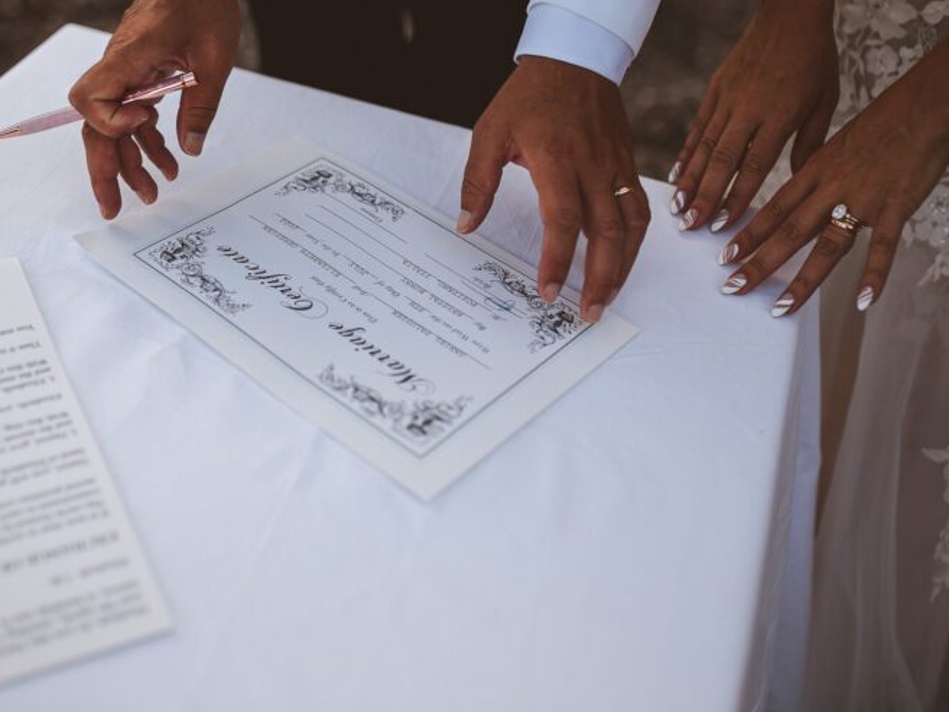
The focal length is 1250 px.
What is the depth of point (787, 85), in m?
0.821
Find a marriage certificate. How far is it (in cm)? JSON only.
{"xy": [360, 311], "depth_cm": 68.6}
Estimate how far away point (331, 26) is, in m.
1.154
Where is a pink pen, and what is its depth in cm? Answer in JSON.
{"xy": [77, 116], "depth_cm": 77.1}
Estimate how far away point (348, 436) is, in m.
0.626
